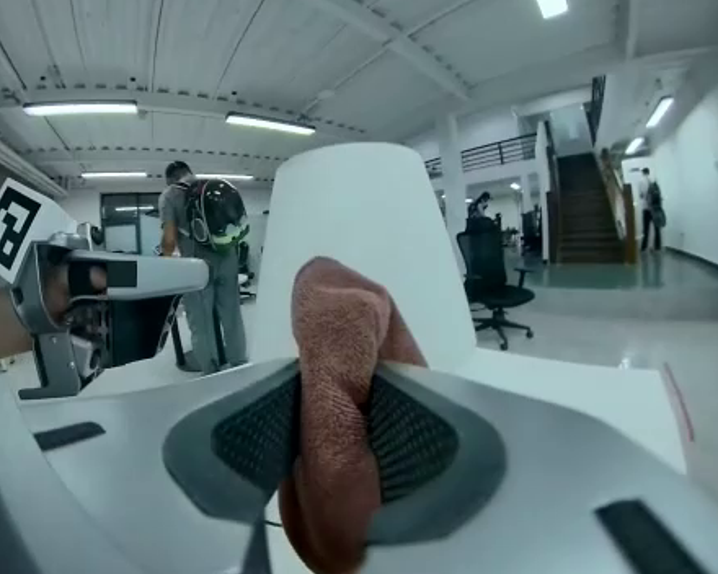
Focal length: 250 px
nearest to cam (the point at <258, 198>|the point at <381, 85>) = The point at <381, 85>
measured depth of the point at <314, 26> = 1.34m
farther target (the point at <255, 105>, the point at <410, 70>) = The point at <255, 105>
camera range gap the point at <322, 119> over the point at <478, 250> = 0.86m
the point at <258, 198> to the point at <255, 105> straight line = 2.53m
